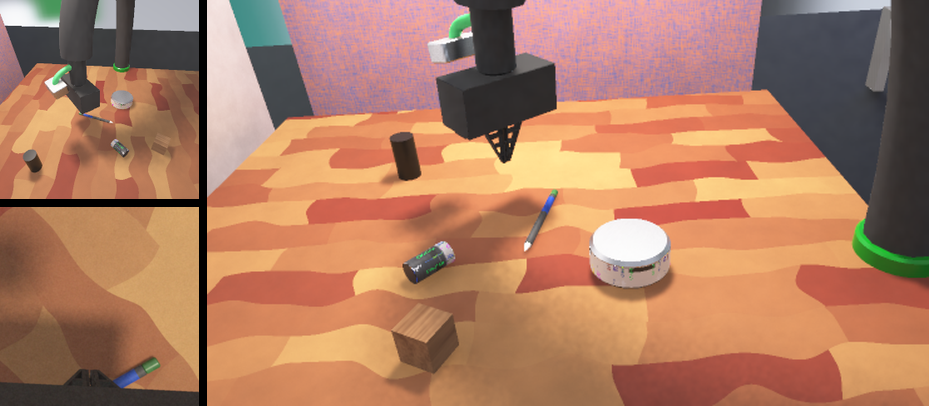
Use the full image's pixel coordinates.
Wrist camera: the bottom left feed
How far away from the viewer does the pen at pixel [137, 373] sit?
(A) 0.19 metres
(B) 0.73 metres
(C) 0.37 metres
A
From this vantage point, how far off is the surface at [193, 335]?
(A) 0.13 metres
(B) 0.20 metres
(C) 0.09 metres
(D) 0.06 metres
B
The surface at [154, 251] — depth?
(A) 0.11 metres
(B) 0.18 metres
B
